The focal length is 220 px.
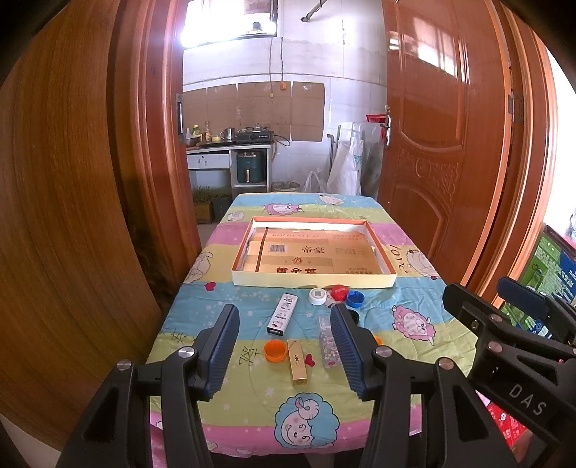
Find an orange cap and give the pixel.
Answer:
[275,351]

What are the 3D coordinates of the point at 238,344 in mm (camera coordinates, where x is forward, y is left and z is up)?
(284, 66, -129)

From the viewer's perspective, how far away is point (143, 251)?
0.31 m

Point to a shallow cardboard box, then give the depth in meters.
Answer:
(313, 282), 0.377 meters

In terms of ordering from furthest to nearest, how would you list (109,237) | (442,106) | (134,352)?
(442,106) > (134,352) > (109,237)

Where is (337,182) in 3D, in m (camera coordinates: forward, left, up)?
(1.648, -0.403, 0.543)

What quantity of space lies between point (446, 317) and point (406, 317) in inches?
3.56

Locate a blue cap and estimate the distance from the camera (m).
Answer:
[355, 299], 0.359 m

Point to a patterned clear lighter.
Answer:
[328, 346]

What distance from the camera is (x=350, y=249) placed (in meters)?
0.48

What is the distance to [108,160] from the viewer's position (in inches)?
7.23

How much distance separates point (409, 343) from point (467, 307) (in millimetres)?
233

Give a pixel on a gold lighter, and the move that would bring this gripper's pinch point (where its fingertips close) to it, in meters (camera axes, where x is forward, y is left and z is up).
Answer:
(297, 362), offset (0.117, -0.014, -0.101)

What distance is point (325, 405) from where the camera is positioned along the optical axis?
21.0 centimetres

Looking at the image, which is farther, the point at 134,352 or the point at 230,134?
the point at 230,134

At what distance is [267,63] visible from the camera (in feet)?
5.38

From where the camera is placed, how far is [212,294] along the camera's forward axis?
14.37 inches

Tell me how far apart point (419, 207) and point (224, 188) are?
1.79m

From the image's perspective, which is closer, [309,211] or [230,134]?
[309,211]

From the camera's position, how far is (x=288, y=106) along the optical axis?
1.90 m

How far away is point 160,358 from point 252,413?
14.9 centimetres

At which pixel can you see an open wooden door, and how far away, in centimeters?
(443, 144), 60.4 centimeters

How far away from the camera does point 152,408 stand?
181 mm
